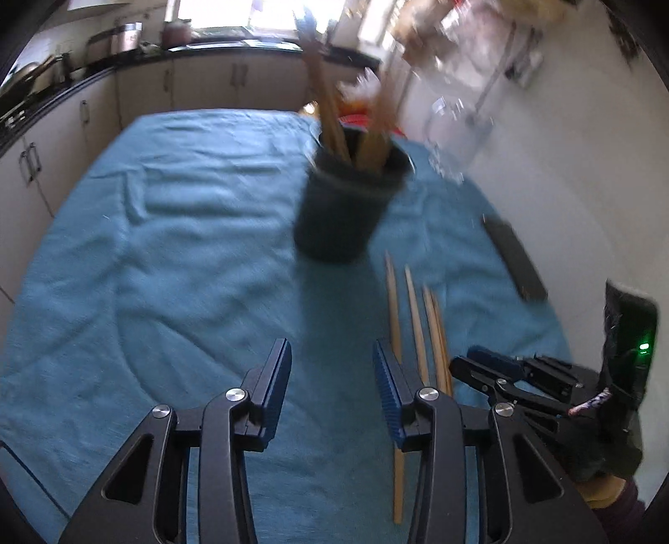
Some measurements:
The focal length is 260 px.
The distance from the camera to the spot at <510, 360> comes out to 16.6 centimeters.
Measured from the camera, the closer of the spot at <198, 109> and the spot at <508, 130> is the spot at <508, 130>.
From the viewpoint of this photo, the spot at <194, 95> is 94.9 centimeters away.
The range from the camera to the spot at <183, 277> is 18.2 centimeters.
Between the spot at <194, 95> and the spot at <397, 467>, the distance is 156.2 centimeters.
